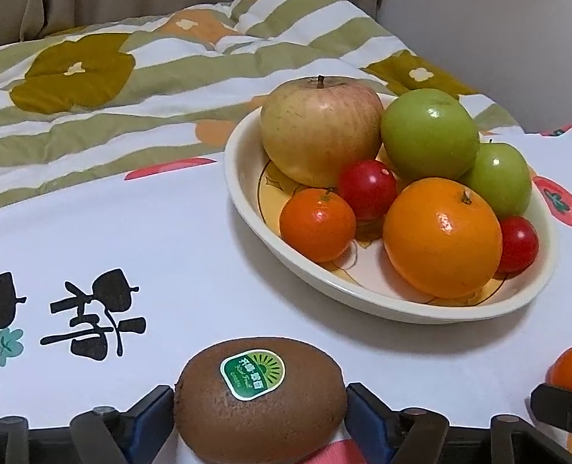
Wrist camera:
**Taking depth into account, what's the distance between the green apples at x=429, y=133 and the surface at x=16, y=15? Reply in plain English.**
approx 107.0 centimetres

**Do you think the surface at x=16, y=15 or the green apples at x=429, y=133 is closer to the camera? Reply in plain English.**
The green apples at x=429, y=133 is closer to the camera.

**Estimate the camera's range to the surface at x=312, y=9. Reply in plain English.**
Depth: 93.6 centimetres.

**Which is more close to camera, the surface at x=331, y=263 or the surface at x=452, y=361? Reply in plain English.**
The surface at x=452, y=361 is closer.

**What's the range from the camera to the surface at x=560, y=301? Reply in plain English.**
Somewhere near 22.5 centimetres.

